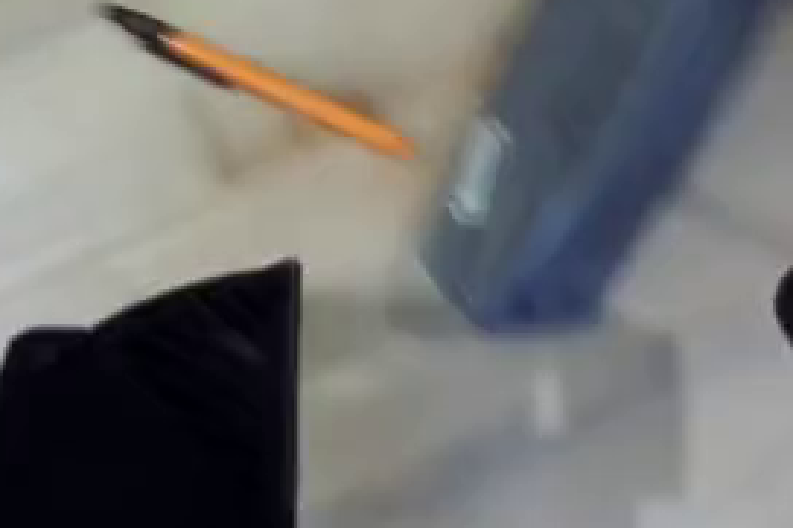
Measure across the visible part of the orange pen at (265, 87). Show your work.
Physical size: about 14.4 cm
Opposite edges: (104, 13), (411, 154)
Size in the image = sqrt((411 - 104)^2 + (154 - 13)^2) = 338 px
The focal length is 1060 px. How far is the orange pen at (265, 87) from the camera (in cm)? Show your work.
Distance from the camera = focal length * physical size / size in the image = 1060 * 14.4 / 338 = 45.2 cm
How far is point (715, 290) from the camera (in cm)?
43.9
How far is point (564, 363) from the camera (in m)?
0.435
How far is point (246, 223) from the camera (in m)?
0.445
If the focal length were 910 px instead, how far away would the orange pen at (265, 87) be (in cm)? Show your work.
Distance from the camera = focal length * physical size / size in the image = 910 * 14.4 / 338 = 38.8 cm
